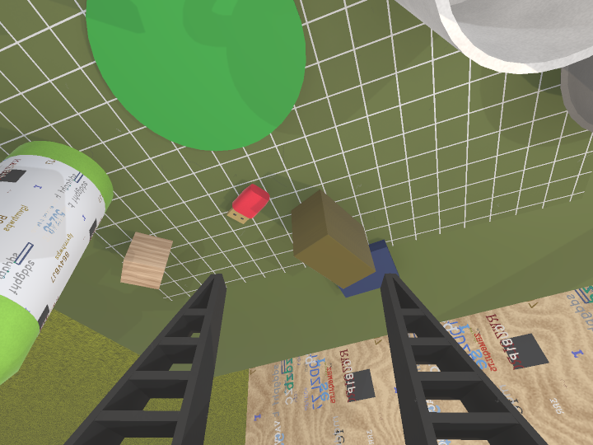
Compared with the coaster at 201,65, is the plug at 249,203 farther from the camera?
[A] No
[B] Yes

[B]

Which of pixel 128,329 or the block at 330,241 is the shorter distance from the camera?
[A] the block at 330,241
[B] pixel 128,329

[A]

depth from camera for pixel 498,73
[A] 9.7 cm
[B] 17.6 cm

[B]

Could you work out the distance between the plug at 249,203 and pixel 128,329?
[A] 15.6 cm
[B] 22.6 cm

[B]

If I drew a straight line from the coaster at 201,65 to the block at 330,241, how long would it be?
[A] 11.7 cm
[B] 16.6 cm

[A]

i need the depth for pixel 388,174
[A] 11.9 cm
[B] 21.9 cm

[B]

Estimate the distance between the camera and pixel 492,65.
[A] 9.6 cm
[B] 18.5 cm

[A]

Are the camera and pixel 47,110 more than 9 cm apart?
[A] Yes
[B] No

[A]

